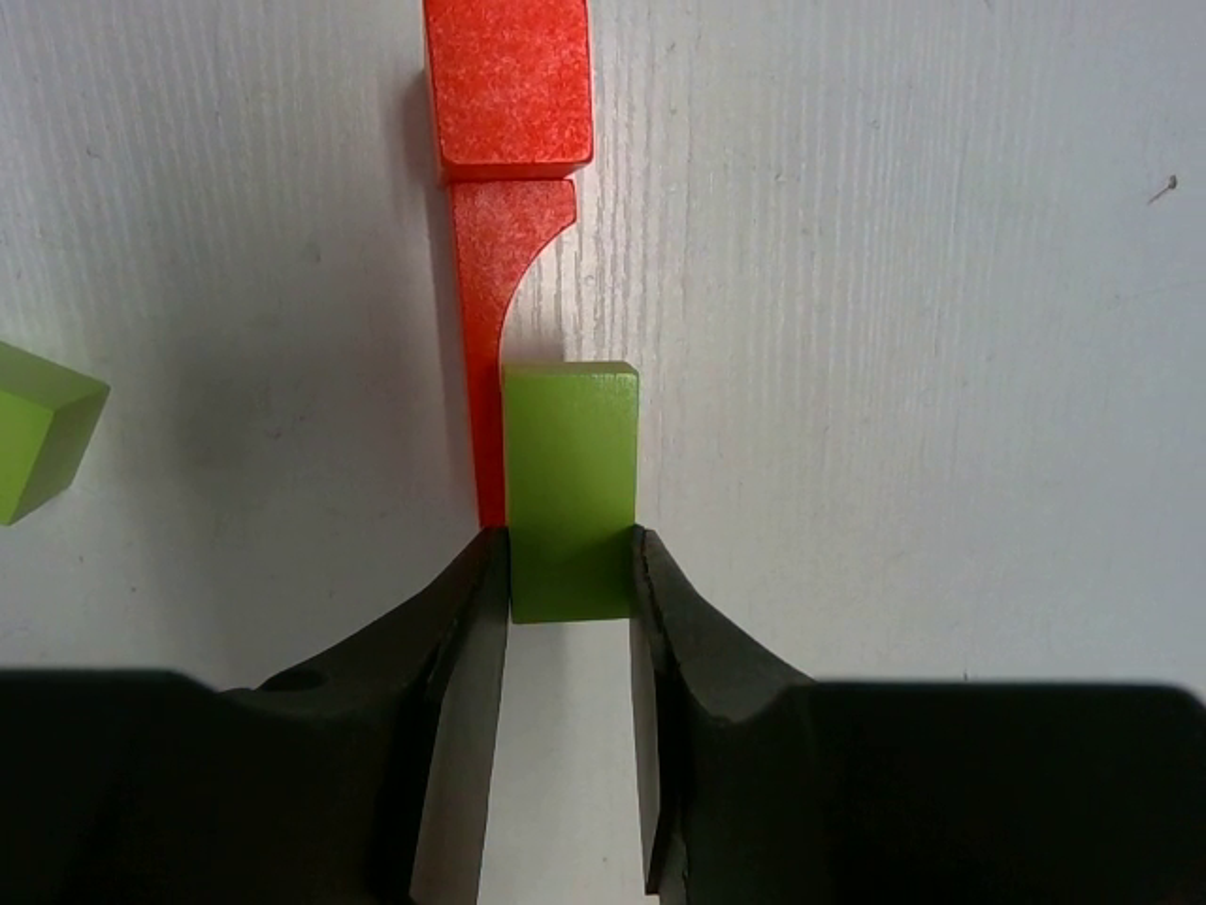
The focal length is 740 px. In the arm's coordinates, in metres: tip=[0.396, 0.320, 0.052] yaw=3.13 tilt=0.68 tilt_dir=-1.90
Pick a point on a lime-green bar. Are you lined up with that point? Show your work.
Lime-green bar: at (568, 413)
Where the gripper would land, going straight down: (572, 545)
Gap right in the image ≈ -0.002 m
Gap up in the image ≈ 0.029 m
Image right, in the arm's axes = (cos(yaw), sin(yaw)) = (cos(3.13), sin(3.13)) = (-1.000, 0.012)
Image up, in the arm's axes = (-sin(yaw), cos(yaw)) = (-0.012, -1.000)
Move = gap right · image right + gap up · image up = -0.002 · (-1.000, 0.012) + 0.029 · (-0.012, -1.000) = (0.002, -0.029) m
Target = tip + move = (0.396, 0.320) + (0.002, -0.029) = (0.398, 0.291) m
Distance to move = √(0.002² + (-0.029)²) = 0.029 m
Lined up (within 0.02 m)? 0.029 ≥ 0.02, so no
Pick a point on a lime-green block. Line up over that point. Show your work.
Lime-green block: at (51, 404)
Where the gripper would land, going straight down: (572, 545)
Gap right in the image ≈ -0.095 m
Gap up in the image ≈ 0.029 m
Image right, in the arm's axes = (cos(yaw), sin(yaw)) = (cos(3.13), sin(3.13)) = (-1.000, 0.012)
Image up, in the arm's axes = (-sin(yaw), cos(yaw)) = (-0.012, -1.000)
Move = gap right · image right + gap up · image up = -0.095 · (-1.000, 0.012) + 0.029 · (-0.012, -1.000) = (0.095, -0.030) m
Target = tip + move = (0.396, 0.320) + (0.095, -0.030) = (0.491, 0.290) m
Distance to move = √(0.095² + (-0.030)²) = 0.100 m
Lined up before the move (within 0.02 m)? 0.100 ≥ 0.02, so no
